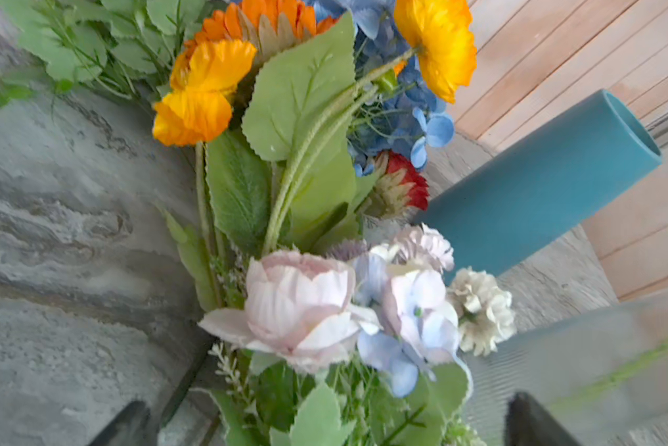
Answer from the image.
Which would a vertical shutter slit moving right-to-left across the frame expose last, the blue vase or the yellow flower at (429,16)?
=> the yellow flower
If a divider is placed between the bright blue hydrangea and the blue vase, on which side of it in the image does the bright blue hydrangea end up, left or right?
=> left
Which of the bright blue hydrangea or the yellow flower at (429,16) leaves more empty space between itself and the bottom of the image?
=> the yellow flower
